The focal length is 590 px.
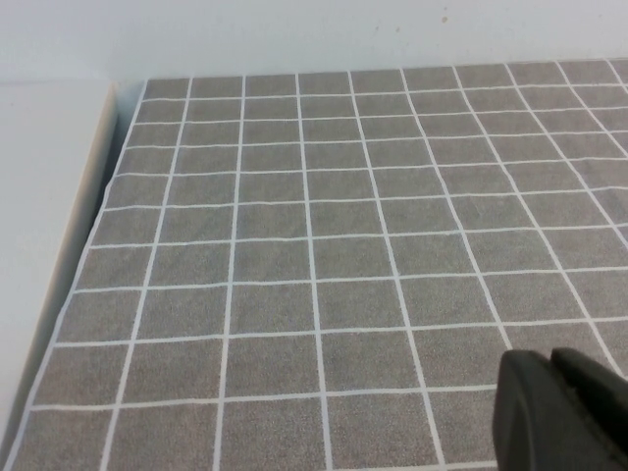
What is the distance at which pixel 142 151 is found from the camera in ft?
1.570

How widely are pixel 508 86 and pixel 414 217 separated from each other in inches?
8.57

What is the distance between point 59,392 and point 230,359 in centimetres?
8.6

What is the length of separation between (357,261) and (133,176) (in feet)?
0.636

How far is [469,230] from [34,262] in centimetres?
27.6

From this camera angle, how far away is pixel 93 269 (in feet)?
1.217

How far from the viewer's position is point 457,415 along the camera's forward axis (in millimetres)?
280

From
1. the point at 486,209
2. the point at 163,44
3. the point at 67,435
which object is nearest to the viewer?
the point at 67,435

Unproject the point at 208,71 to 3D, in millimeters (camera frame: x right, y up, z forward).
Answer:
(-98, 166, 574)

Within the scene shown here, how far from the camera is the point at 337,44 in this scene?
56.6 cm

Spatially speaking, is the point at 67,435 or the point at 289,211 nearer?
the point at 67,435

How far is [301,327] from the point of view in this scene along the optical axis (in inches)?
12.87

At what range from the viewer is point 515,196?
0.411 metres

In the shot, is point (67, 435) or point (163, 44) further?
point (163, 44)

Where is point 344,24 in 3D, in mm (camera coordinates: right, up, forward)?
(32, 204, 554)

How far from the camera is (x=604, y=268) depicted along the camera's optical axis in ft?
1.150

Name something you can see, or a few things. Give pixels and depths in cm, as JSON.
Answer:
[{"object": "pale raised ledge", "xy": [48, 246], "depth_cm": 38.4}]

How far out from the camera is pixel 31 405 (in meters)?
0.296
